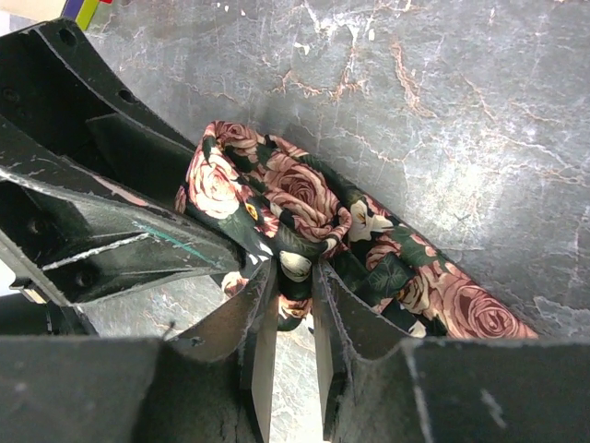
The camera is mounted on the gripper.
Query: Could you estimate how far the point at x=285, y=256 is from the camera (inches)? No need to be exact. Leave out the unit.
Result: 5
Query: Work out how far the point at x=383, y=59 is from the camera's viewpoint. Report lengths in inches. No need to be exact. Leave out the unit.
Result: 6
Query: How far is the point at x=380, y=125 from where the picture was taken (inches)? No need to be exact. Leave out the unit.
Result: 6
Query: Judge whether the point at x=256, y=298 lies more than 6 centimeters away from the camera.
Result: Yes.
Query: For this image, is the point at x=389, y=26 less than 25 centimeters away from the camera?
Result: Yes.
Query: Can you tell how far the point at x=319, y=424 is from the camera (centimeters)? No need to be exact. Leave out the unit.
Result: 18
